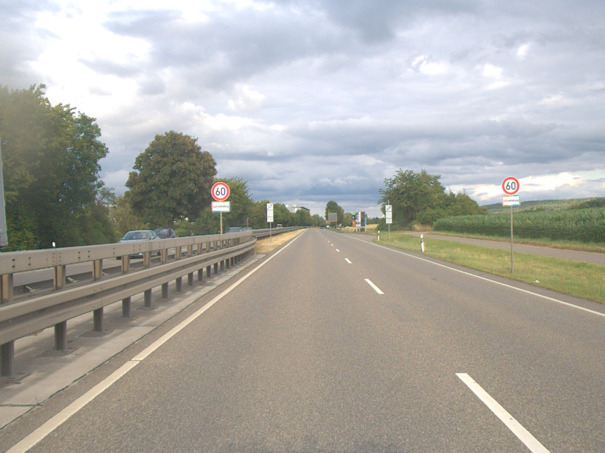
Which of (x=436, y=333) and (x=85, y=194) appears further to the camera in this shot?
(x=85, y=194)

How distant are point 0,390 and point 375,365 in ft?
12.1

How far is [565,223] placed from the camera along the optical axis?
3691cm

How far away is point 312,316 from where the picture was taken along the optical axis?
10.6m

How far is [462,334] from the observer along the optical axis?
891cm

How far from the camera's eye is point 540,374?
6465mm

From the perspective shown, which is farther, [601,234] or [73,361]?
[601,234]

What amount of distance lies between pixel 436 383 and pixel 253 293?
8.59m

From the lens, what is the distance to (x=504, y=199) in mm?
20911

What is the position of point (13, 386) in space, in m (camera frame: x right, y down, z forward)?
(-2.70, 1.43, 6.08)

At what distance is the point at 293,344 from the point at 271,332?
3.46 ft

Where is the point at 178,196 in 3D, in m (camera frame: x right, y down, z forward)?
(-15.42, -3.52, 79.56)

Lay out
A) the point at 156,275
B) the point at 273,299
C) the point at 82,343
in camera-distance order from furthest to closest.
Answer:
the point at 273,299 → the point at 156,275 → the point at 82,343

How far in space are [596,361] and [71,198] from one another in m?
46.9

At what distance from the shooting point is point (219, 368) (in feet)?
22.3

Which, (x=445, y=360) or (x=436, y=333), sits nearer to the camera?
(x=445, y=360)

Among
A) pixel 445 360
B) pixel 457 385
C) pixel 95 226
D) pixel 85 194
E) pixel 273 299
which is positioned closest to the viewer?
pixel 457 385

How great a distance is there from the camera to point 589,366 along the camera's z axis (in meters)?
6.82

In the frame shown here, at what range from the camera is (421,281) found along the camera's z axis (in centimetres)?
1738

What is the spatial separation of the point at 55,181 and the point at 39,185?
2.36 meters

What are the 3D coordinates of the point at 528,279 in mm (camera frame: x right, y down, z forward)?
(6266, 1410, 17285)

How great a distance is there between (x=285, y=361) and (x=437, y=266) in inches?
668

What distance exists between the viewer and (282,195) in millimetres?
60142
